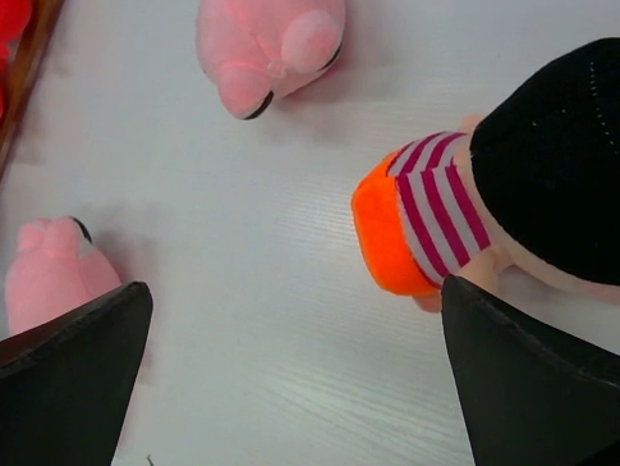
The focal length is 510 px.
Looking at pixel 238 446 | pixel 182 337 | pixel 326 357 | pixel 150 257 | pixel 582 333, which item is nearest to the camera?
pixel 582 333

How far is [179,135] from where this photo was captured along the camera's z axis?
442 mm

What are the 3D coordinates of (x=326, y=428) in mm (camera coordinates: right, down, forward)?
(11, 128, 332)

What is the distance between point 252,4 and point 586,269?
0.766ft

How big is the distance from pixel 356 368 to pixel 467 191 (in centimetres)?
15.1

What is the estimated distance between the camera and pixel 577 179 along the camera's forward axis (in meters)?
0.19

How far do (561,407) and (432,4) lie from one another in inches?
12.01

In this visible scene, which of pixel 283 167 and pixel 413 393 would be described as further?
pixel 283 167

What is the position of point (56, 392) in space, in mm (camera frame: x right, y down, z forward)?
(-48, 30, 96)

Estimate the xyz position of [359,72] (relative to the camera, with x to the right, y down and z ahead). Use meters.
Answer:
(0.035, -0.111, 0.348)

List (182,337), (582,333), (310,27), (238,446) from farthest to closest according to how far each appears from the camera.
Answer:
(182,337)
(238,446)
(310,27)
(582,333)

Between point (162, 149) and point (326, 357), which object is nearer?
point (326, 357)

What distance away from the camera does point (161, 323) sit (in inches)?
16.82

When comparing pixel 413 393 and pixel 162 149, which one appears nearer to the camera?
pixel 413 393

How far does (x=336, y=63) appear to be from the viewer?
36.0 cm

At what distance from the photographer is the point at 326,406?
334 mm

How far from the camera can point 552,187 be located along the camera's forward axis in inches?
7.58

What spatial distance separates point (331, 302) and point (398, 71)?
0.525 ft

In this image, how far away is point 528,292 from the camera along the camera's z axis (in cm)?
27.4

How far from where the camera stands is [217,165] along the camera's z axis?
1.352 ft

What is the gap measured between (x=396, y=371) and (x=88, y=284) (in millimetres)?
251

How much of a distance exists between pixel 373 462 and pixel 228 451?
11.9cm

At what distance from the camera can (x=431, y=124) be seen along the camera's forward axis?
31.5cm
